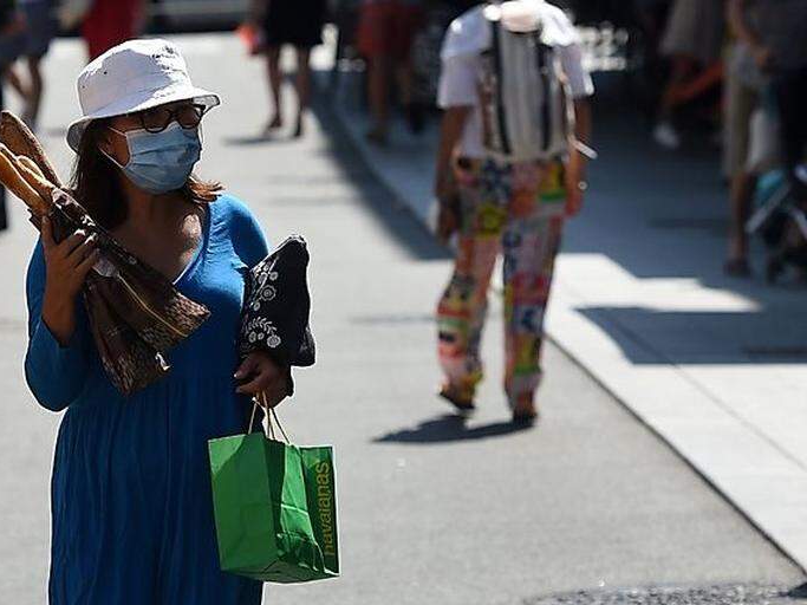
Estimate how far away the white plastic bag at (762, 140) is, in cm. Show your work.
Endpoints: (767, 107), (760, 174)
Real span ≈ 36.2 cm
Span in the image = √((767 - 760)² + (174 - 107)²) = 67 px
Focal length ≈ 5290 px
Depth = focal length · real span / span in the image = 5290 · 36.2 / 67 = 2858.2 cm
